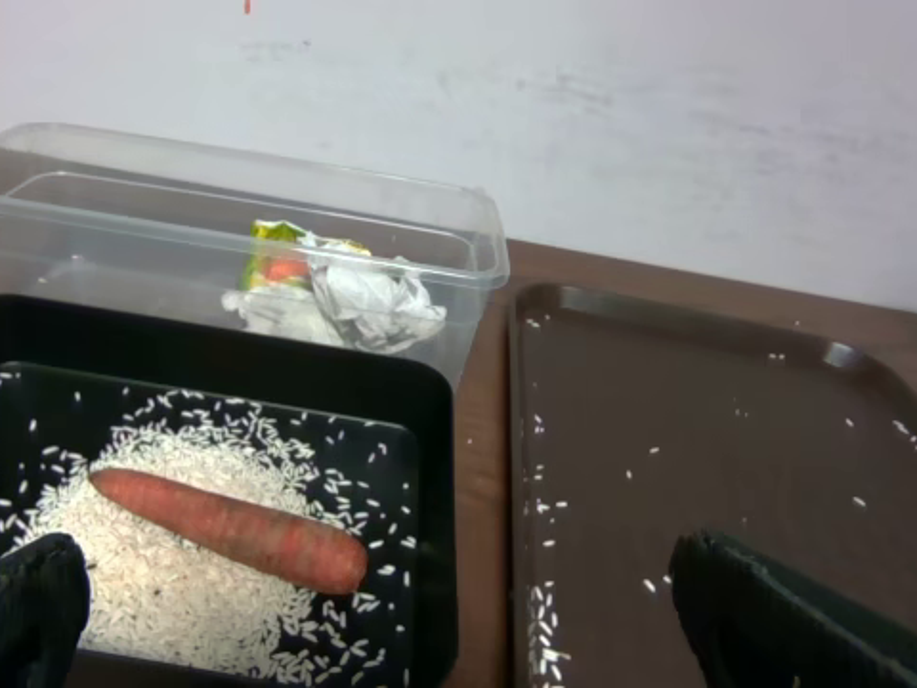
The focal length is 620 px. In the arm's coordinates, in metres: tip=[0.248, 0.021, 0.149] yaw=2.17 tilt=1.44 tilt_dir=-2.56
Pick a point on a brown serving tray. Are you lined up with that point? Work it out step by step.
Brown serving tray: at (845, 497)
Going straight down, the gripper lands: below the image
Error right in the image ≈ 0.301 m
Error up in the image ≈ 0.191 m
Image right, in the arm's axes = (cos(yaw), sin(yaw)) = (cos(2.17), sin(2.17)) = (-0.564, 0.826)
Image up, in the arm's axes = (-sin(yaw), cos(yaw)) = (-0.826, -0.564)
Move = error right × image right + error up × image up = 0.301 × (-0.564, 0.826) + 0.191 × (-0.826, -0.564) = (-0.328, 0.141) m
Target = tip + move = (0.248, 0.021) + (-0.328, 0.141) = (-0.080, 0.162) m
Distance to move = √((-0.328)² + 0.141²) = 0.357 m
Lined up (within 0.02 m)? 0.357 ≥ 0.02, so no
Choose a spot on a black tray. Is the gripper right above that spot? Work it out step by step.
Black tray: at (10, 335)
Going straight down, the gripper lands: below the image
Error right in the image ≈ -0.187 m
Error up in the image ≈ 0.230 m
Image right, in the arm's axes = (cos(yaw), sin(yaw)) = (cos(2.17), sin(2.17)) = (-0.564, 0.826)
Image up, in the arm's axes = (-sin(yaw), cos(yaw)) = (-0.826, -0.564)
Move = error right × image right + error up × image up = -0.187 × (-0.564, 0.826) + 0.230 × (-0.826, -0.564) = (-0.085, -0.284) m
Target = tip + move = (0.248, 0.021) + (-0.085, -0.284) = (0.163, -0.263) m
Distance to move = √((-0.085)² + (-0.284)²) = 0.296 m
Lined up (within 0.02 m)? 0.296 ≥ 0.02, so no
